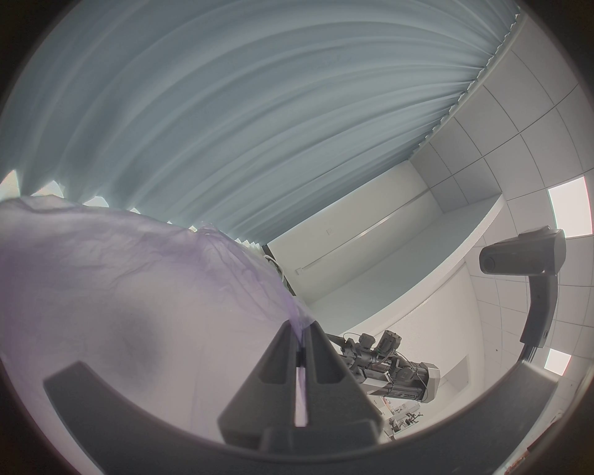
Please tell me the depth of pixel <175, 172> as seen from the camera. Use a full sentence.
From the lens, pixel <175, 172> is about 0.525m away.
So how far away from us is pixel <344, 207> in this picture? Use a full sentence.
The estimated depth of pixel <344, 207> from the camera is 2.132m.
Which one's further back, pixel <201, 171> or pixel <347, 146>? Use a full sentence.
Between pixel <201, 171> and pixel <347, 146>, the object deeper in the scene is pixel <347, 146>.
What's the camera depth reading for pixel <403, 164>? Use a full sentence.
The distance from the camera to pixel <403, 164> comes out to 2.066m.
Pixel <419, 222> and pixel <236, 216>: which one is nearer to the camera? Use a full sentence.
In the depth comparison of pixel <419, 222> and pixel <236, 216>, the closer one is pixel <236, 216>.
What's the as-the-crow-flies distance from pixel <201, 171> to pixel <403, 164>? Use a full sentence.
The vector from pixel <201, 171> to pixel <403, 164> has a length of 2.684m.
